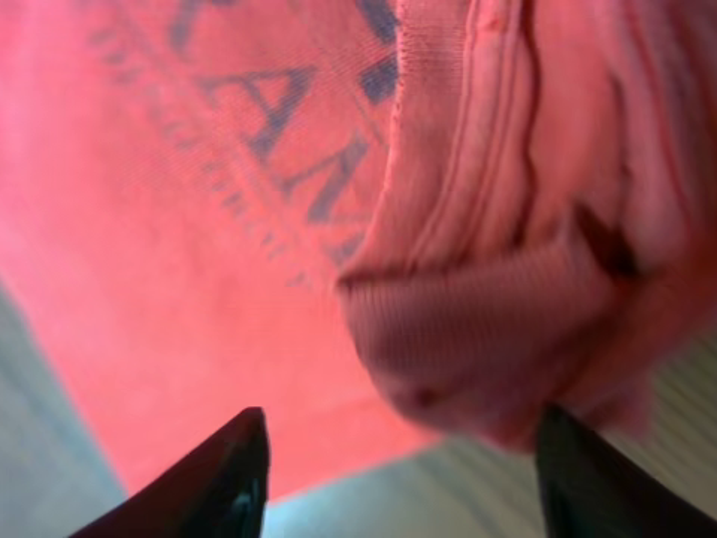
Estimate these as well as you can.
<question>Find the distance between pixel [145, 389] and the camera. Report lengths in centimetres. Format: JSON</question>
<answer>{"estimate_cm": 18.7}</answer>
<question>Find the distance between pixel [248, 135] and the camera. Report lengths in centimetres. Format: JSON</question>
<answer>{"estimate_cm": 16.1}</answer>
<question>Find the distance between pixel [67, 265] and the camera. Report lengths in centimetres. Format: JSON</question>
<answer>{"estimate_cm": 18.3}</answer>
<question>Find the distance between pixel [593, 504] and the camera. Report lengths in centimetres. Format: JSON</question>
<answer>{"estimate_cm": 6.7}</answer>
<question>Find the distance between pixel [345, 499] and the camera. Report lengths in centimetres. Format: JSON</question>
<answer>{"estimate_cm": 17.8}</answer>
